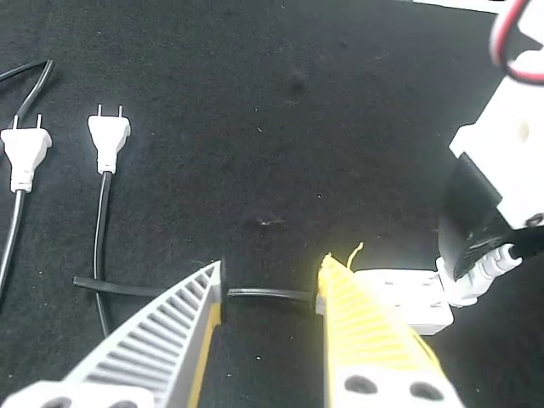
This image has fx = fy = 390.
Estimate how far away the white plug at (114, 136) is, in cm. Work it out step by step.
Real size ≈ 2.2 cm
Opposite edges: (93, 141), (129, 134)
Size in the image = √((129 − 93)² + (141 − 134)²) = 37 px
Distance = focal length × real size ÷ size in the image = 390 × 2.2 ÷ 37 = 23.2 cm
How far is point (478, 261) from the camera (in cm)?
15.6
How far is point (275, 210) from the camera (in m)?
0.240
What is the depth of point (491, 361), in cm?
20.8
